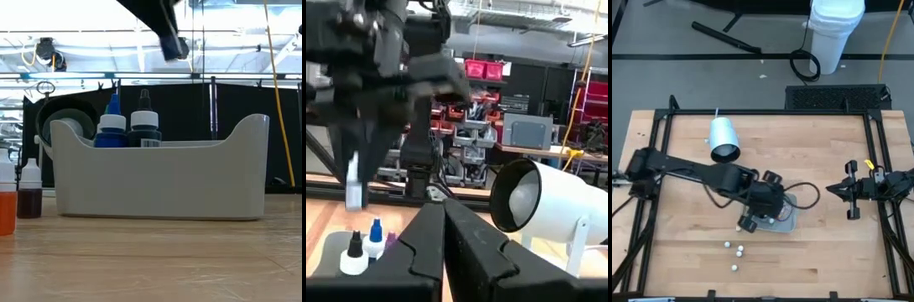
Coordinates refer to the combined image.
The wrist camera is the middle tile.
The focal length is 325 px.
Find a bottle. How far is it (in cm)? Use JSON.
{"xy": [354, 190], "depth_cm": 27.6}
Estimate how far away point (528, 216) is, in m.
0.455
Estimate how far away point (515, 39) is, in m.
4.865
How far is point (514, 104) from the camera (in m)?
4.352
